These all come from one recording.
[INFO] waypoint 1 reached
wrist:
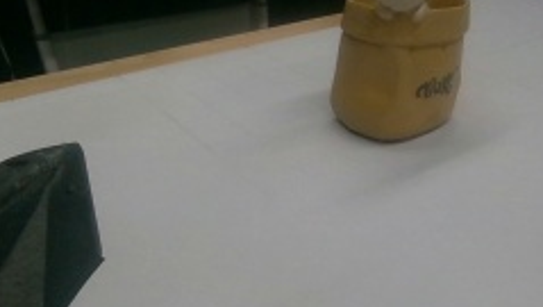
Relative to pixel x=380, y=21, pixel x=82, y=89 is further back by 12.8 cm.
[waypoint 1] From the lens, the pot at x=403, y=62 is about 27.9 cm away.
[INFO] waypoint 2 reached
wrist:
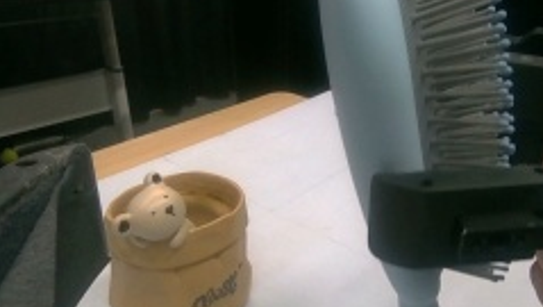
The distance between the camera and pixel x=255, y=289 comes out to 32.6 cm.
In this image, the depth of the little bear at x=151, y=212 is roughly 23.4 cm.
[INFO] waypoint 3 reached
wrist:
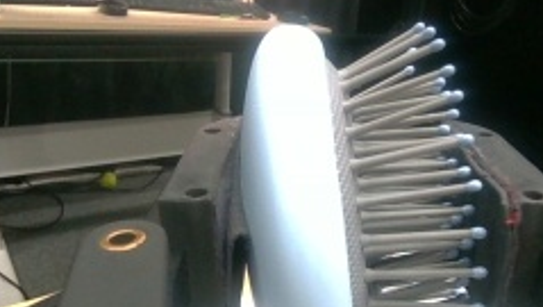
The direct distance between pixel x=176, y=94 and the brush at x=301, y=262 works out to 177.5 cm.
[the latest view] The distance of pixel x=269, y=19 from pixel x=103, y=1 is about 44.8 cm.
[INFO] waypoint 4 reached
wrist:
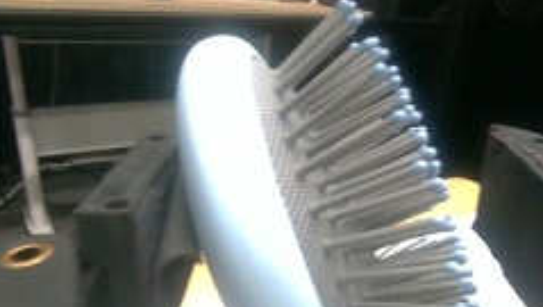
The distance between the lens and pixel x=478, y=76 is 146.2 cm.
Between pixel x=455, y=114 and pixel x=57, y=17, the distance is 108.9 cm.
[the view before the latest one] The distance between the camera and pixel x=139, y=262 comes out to 7.1 cm.
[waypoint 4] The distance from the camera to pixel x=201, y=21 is 106.3 cm.
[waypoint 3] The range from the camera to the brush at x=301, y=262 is 7.8 cm.
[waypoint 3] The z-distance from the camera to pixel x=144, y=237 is 7.8 cm.
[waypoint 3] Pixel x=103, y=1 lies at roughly 125.5 cm from the camera.
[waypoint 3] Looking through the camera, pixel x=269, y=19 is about 146.5 cm away.
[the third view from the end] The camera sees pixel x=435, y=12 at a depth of 12.6 cm.
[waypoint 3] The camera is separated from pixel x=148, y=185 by 208.9 cm.
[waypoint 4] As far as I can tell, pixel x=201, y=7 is 114.0 cm from the camera.
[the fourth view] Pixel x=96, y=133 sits 163.0 cm from the camera.
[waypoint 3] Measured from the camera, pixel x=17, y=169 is 155.4 cm away.
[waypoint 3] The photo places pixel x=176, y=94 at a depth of 180.7 cm.
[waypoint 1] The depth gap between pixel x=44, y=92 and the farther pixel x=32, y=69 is 121.3 cm.
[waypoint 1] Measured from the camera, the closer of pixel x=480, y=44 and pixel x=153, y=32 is pixel x=480, y=44.
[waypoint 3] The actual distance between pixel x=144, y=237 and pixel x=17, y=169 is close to 165.0 cm.
